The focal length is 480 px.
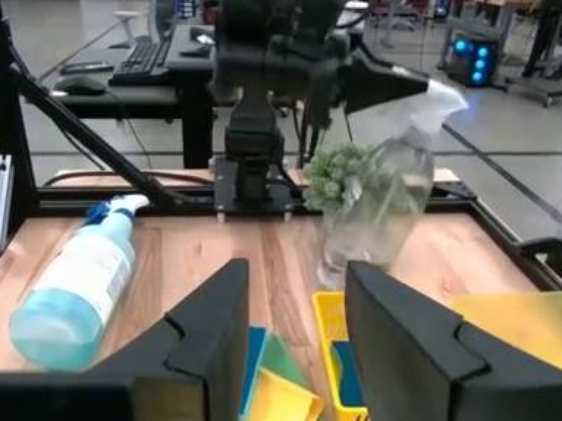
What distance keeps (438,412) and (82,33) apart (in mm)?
5733

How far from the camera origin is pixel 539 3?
4.388 metres

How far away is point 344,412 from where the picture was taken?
412 mm

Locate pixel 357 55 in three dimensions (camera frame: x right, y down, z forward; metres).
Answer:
(0.070, -0.145, 0.446)

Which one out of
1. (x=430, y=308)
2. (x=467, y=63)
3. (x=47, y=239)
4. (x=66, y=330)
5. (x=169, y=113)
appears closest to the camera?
(x=430, y=308)

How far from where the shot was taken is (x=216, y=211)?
760 millimetres

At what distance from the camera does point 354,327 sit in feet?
0.322

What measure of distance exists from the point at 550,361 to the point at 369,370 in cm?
54.3

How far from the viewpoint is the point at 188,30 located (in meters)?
1.452

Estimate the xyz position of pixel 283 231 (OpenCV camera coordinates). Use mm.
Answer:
(3, 31, 744)

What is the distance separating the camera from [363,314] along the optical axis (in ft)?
0.300

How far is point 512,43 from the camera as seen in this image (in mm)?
5466

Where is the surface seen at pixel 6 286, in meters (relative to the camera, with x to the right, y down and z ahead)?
(-0.348, 0.097, 0.588)

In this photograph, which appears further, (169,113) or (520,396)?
(169,113)

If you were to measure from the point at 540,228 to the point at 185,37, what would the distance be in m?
2.098

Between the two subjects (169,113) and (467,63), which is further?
(467,63)

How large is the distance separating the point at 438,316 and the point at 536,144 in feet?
13.210

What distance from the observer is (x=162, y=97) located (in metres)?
1.130

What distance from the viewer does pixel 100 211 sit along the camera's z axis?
2.147ft

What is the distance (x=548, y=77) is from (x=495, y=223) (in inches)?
190.83

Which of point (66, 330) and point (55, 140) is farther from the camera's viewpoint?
point (55, 140)

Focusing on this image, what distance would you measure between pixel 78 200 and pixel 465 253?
60.9 centimetres

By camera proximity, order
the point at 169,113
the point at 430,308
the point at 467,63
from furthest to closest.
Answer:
the point at 467,63, the point at 169,113, the point at 430,308
